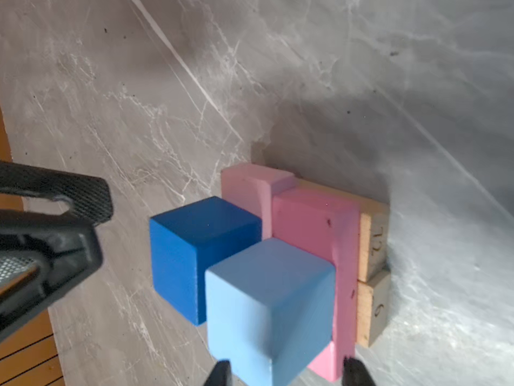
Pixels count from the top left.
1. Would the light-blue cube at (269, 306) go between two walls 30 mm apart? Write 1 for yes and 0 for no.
0
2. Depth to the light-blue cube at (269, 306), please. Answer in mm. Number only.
99
